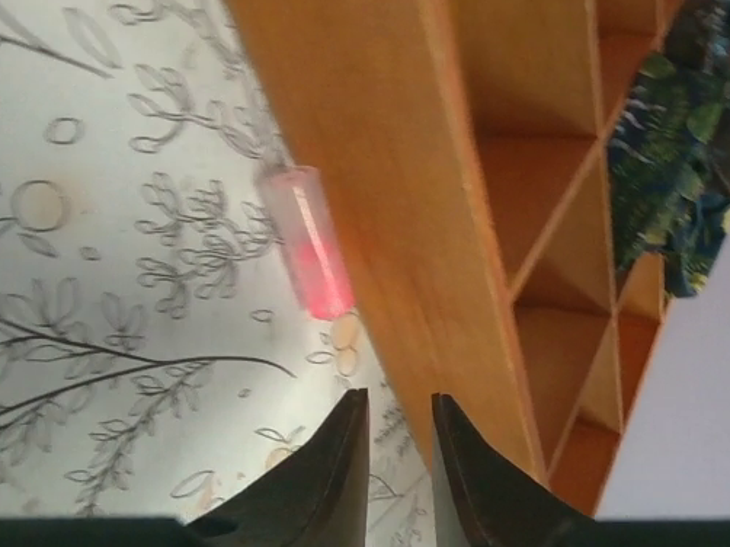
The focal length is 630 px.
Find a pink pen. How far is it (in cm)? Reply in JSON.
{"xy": [291, 186], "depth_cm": 14.8}
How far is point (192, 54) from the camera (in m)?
0.128
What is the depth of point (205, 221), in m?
0.137
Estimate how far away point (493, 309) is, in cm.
16.1
